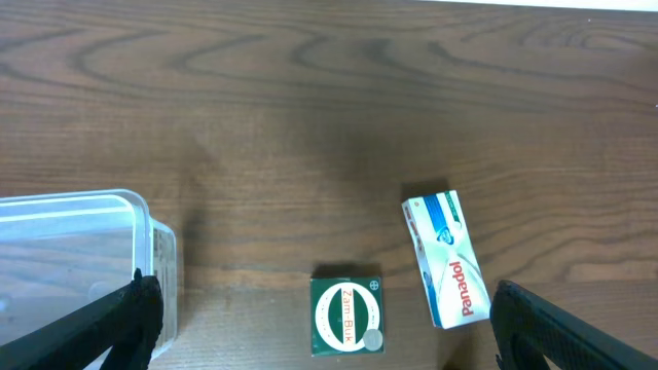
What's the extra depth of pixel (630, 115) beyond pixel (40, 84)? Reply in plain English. It's 6.1 cm deeper.
